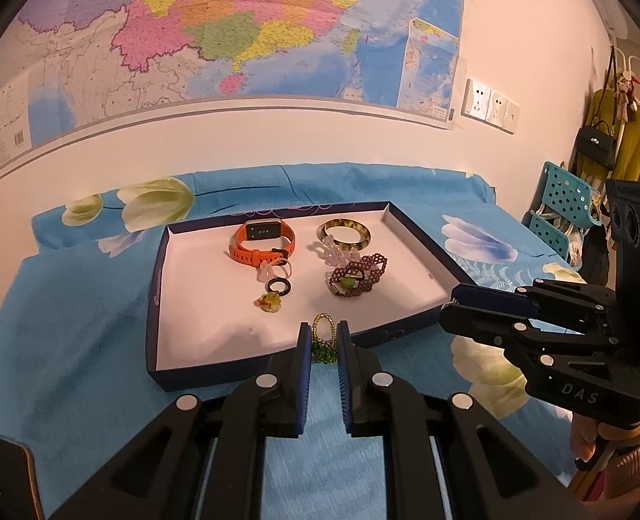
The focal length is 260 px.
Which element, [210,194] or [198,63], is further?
[210,194]

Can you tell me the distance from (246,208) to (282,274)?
6.61 inches

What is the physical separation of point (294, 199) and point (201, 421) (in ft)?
1.21

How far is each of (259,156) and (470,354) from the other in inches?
14.83

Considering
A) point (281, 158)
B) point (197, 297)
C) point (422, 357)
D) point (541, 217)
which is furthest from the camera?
point (541, 217)

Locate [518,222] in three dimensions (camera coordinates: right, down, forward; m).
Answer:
(0.443, -0.085, 0.457)

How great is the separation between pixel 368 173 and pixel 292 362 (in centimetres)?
40.4

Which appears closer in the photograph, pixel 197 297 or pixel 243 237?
pixel 197 297

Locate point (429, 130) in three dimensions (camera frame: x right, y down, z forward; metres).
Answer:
(0.217, -0.259, 0.440)

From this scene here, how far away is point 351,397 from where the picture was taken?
0.241ft

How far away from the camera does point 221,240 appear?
0.29 meters

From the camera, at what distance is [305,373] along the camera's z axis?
8.6 centimetres

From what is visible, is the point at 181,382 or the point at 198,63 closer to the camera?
the point at 181,382

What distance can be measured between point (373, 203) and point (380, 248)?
7.1 cm

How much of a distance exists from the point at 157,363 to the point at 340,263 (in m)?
0.20

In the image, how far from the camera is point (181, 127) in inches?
11.69

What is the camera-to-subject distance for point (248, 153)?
361mm

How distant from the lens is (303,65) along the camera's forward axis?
302 mm

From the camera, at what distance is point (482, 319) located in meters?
0.12

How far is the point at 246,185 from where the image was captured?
0.37 meters

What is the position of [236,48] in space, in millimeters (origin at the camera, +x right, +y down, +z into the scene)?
(-114, -287, 253)

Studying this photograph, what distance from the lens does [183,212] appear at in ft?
1.15

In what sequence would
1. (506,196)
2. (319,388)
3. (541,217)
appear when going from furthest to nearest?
(541,217), (506,196), (319,388)
